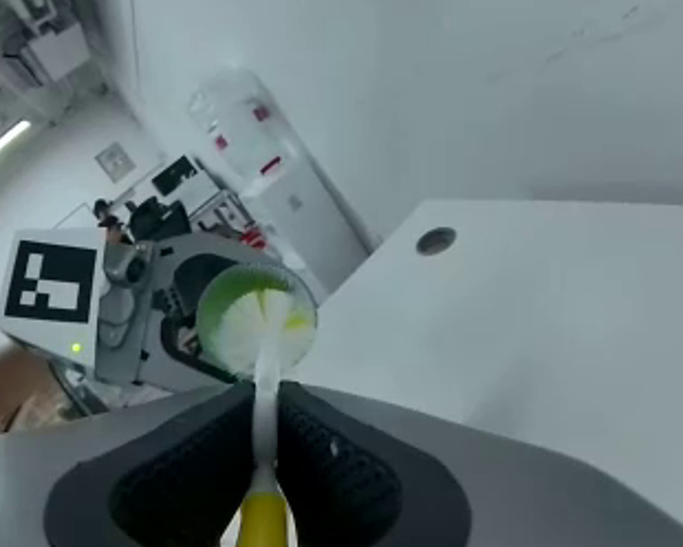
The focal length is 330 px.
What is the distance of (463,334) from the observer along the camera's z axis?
1.271 feet

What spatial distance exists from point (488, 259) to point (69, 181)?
5227 millimetres

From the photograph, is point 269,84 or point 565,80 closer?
point 565,80

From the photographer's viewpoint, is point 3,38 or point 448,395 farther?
point 3,38

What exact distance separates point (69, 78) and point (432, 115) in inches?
186.48

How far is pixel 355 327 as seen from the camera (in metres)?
0.49

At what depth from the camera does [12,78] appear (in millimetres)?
1939

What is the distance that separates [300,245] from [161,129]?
280.0cm

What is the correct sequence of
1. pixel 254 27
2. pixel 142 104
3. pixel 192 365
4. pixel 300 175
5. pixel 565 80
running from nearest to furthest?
pixel 192 365 < pixel 565 80 < pixel 254 27 < pixel 300 175 < pixel 142 104

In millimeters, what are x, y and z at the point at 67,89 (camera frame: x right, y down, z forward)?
(-3610, -2417, 3077)

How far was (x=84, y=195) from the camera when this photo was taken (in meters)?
3.73

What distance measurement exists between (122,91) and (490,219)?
15.155 ft

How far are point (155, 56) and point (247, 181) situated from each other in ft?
4.50

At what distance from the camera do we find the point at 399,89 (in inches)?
29.17

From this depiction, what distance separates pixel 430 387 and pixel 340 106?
854mm

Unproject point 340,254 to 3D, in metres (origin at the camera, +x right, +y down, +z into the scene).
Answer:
(-0.003, -0.081, 1.479)

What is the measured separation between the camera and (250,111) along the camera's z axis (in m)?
1.18

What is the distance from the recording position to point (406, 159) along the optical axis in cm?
92.5

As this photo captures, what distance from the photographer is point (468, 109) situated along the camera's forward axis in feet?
2.16

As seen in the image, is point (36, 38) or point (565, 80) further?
point (36, 38)

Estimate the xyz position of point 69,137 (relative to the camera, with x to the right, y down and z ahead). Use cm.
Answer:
(-382.6, -186.2, 349.2)

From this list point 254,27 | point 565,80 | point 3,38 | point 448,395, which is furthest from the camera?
point 3,38

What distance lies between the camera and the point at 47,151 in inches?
133.13
